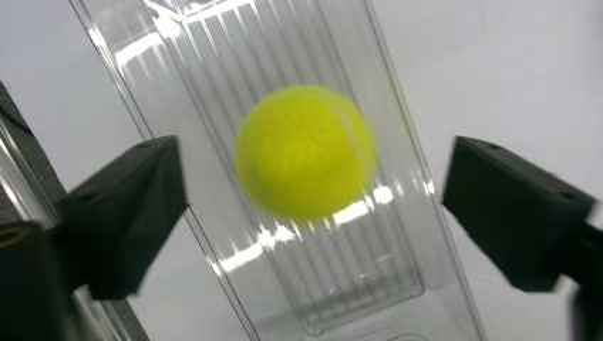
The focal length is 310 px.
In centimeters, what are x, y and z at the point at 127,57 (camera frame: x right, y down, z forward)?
(-10.2, -6.7, 18.0)

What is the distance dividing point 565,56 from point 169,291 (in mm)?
297

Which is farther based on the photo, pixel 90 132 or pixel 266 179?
pixel 90 132

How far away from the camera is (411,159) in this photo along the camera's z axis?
19.9 cm

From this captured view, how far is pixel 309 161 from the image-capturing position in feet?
0.408

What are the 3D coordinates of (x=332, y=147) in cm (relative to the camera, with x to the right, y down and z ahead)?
(1.2, -1.0, 12.5)

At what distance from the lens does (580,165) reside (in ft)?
0.668

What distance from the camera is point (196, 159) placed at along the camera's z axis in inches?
7.63

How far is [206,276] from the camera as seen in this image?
0.210 meters

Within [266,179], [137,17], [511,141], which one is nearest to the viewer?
[266,179]

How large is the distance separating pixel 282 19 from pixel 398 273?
7.18 inches

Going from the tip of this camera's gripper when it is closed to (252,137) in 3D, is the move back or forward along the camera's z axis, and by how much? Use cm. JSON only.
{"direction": "forward", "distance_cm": 2.2}

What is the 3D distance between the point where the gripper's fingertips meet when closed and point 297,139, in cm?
1.8

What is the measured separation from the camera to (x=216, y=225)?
203mm

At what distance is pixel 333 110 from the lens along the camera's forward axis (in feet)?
0.415

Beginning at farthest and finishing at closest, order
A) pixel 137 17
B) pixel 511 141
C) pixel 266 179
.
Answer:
1. pixel 511 141
2. pixel 137 17
3. pixel 266 179

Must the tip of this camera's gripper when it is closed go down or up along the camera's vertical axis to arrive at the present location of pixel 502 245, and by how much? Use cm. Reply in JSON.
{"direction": "down", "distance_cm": 2.3}

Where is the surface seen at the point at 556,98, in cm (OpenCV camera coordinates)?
(16.1, -4.6, 19.4)

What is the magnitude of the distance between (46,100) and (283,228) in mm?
164

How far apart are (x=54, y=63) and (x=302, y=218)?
6.81 inches

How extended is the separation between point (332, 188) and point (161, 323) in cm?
17.4

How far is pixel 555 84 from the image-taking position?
0.192 m

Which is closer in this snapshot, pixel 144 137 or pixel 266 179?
pixel 266 179

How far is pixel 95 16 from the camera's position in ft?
0.574

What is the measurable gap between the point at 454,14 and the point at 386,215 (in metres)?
0.129

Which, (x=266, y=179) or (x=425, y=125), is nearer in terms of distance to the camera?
(x=266, y=179)

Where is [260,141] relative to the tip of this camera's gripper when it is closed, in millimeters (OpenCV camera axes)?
(-21, -7, 19)
